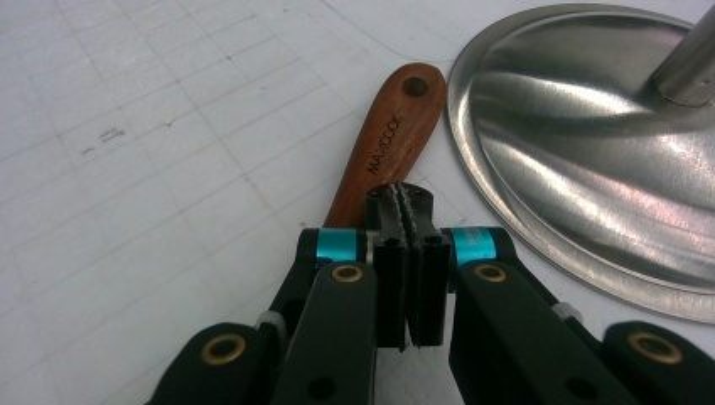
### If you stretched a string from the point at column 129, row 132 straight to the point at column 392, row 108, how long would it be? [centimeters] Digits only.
9.8

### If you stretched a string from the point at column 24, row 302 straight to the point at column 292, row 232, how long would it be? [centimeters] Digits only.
7.8

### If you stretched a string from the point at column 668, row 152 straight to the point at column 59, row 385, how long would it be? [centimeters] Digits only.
19.5

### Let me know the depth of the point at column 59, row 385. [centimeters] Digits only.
9.3

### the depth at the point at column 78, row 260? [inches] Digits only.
4.3

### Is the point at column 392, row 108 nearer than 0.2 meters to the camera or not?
Yes.

